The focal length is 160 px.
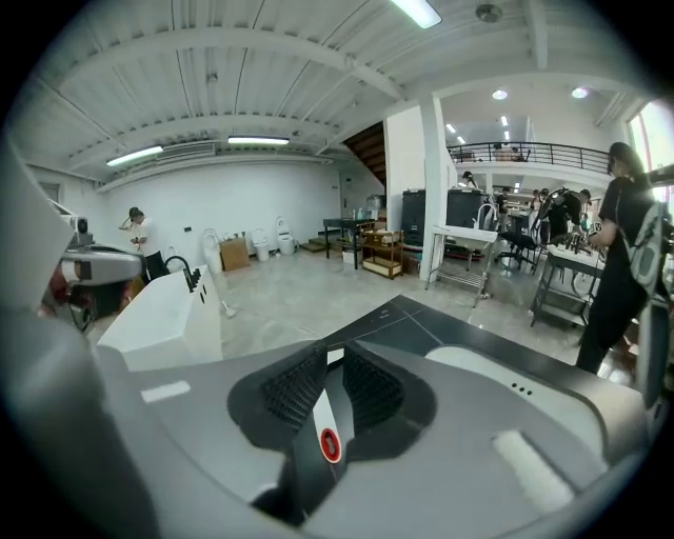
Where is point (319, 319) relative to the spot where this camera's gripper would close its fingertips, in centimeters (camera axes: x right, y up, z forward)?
(-17.6, -51.7, 149.9)

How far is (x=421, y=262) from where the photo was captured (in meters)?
2.20

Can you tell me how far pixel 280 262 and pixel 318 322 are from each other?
7.911 feet

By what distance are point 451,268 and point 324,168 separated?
4.63 m

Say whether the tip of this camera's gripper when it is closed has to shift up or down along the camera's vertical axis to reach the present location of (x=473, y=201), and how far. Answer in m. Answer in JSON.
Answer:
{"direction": "up", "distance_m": 0.931}

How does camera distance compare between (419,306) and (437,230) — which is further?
(437,230)

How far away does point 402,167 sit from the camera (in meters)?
2.60

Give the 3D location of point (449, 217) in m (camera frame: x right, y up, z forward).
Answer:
(1.694, 0.717, 2.086)

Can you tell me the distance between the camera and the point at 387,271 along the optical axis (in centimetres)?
239.8

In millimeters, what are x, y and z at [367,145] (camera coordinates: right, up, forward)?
(708, 2828, 3263)

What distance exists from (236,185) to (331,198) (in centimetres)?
289.6

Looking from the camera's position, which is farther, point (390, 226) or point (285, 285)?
point (390, 226)

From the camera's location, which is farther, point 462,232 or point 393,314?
point 462,232

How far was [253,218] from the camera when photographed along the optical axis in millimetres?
3959

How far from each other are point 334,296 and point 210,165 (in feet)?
14.35

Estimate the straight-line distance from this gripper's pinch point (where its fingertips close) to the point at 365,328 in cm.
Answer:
30.8

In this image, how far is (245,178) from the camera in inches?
141.19

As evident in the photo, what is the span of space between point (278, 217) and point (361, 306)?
3608 millimetres

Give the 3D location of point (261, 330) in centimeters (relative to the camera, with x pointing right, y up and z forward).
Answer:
(-75.3, -65.3, 144.7)

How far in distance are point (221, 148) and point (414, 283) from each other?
5.20 meters

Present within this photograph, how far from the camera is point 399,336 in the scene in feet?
1.14

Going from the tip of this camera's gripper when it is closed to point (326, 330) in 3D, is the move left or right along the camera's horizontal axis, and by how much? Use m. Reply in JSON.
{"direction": "left", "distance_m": 0.090}

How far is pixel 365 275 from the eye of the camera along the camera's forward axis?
259.4 cm

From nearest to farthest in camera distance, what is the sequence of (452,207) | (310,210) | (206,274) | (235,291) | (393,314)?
(393,314)
(206,274)
(452,207)
(235,291)
(310,210)

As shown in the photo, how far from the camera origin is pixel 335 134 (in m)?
2.93

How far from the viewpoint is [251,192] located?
147.76 inches

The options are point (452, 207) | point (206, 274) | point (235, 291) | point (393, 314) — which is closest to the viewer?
point (393, 314)
